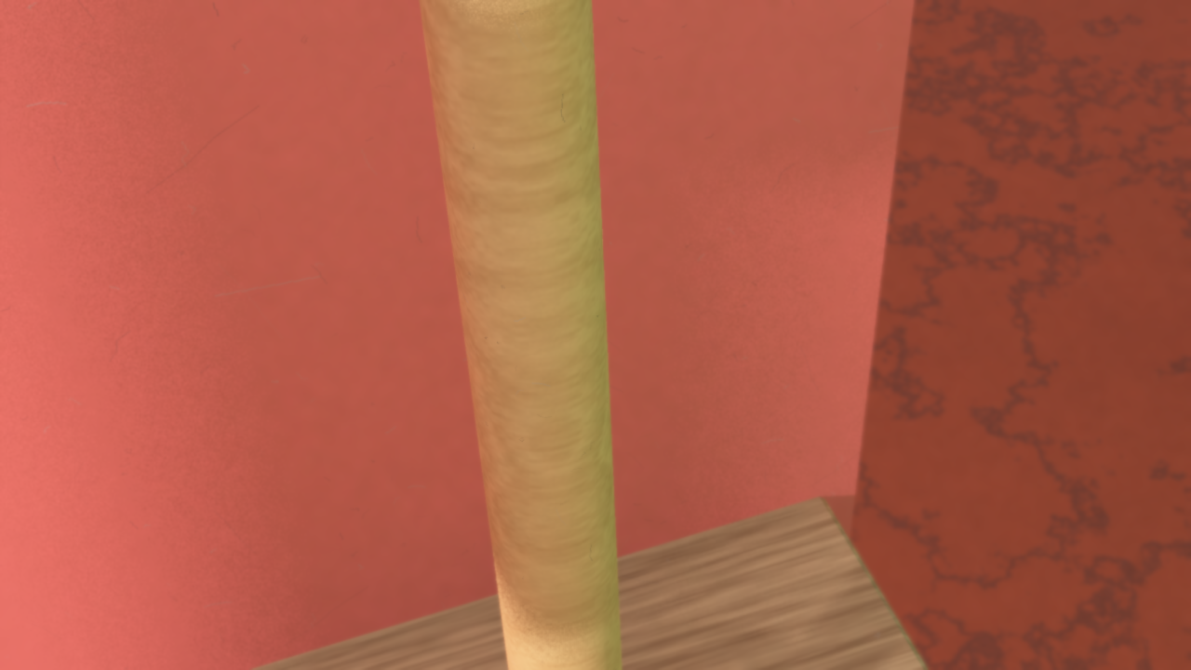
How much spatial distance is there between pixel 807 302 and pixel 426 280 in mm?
104

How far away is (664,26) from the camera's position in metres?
0.324

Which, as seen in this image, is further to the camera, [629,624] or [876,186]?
[629,624]

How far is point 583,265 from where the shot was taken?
20.0 cm

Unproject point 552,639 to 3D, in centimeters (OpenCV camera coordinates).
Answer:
(-0.7, 4.9, 25.1)

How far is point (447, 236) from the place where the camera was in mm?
341

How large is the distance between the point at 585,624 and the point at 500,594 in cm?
1.5

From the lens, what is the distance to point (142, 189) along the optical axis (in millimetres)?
307

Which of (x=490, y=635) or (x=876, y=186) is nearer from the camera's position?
(x=876, y=186)

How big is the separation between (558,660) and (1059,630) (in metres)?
1.271

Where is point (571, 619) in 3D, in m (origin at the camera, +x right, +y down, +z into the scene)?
(-0.004, 0.046, 0.248)

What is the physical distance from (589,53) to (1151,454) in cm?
151.7

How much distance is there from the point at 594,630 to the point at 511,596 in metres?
0.015

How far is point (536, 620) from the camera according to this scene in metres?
0.248

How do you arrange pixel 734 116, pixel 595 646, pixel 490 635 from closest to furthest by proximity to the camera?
pixel 595 646 < pixel 734 116 < pixel 490 635

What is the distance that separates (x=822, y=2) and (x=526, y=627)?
0.157m

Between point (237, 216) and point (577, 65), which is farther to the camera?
point (237, 216)

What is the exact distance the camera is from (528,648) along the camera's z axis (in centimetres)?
25.5

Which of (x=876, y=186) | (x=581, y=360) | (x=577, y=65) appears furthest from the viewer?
(x=876, y=186)

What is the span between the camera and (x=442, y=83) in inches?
7.11

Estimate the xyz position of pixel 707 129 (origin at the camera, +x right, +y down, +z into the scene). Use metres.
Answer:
(0.025, -0.046, 0.347)

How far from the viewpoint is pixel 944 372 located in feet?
5.496

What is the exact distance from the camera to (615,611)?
0.257 metres
